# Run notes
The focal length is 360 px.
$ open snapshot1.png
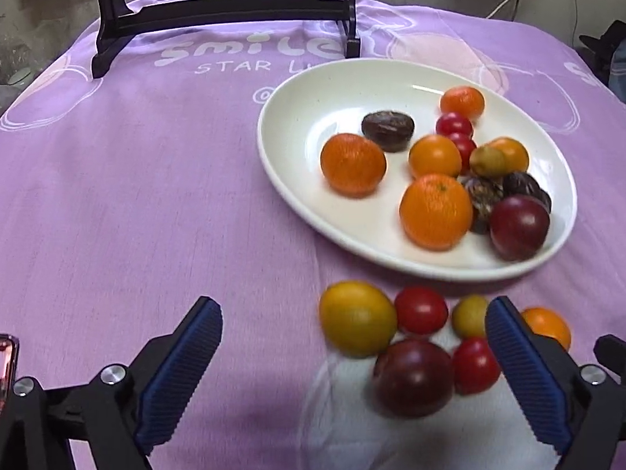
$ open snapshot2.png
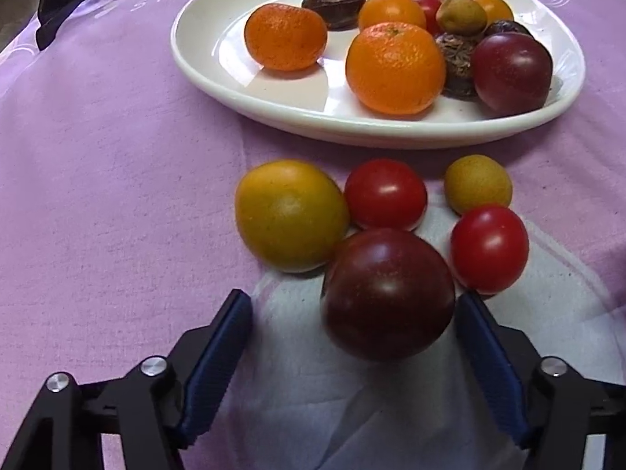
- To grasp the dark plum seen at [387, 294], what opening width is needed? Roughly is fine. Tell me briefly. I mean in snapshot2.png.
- Around 37 millimetres, I'd say.
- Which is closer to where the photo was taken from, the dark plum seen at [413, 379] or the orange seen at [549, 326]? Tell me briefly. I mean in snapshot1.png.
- The dark plum, it seems.
